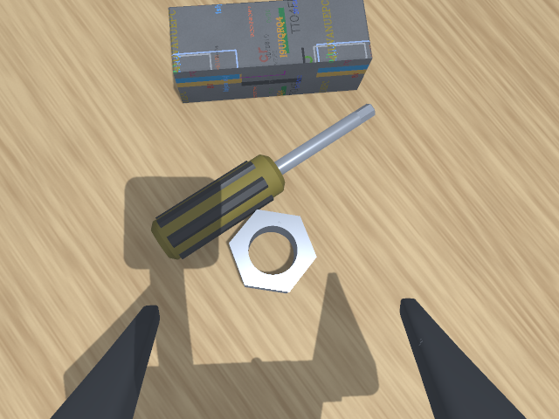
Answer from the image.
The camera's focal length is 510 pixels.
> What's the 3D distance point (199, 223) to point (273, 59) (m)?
0.089
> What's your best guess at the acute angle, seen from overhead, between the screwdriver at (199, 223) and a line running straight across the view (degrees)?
34
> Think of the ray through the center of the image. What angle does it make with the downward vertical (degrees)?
12
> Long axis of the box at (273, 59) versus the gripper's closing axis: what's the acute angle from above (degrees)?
5
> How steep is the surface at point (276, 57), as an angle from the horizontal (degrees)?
0
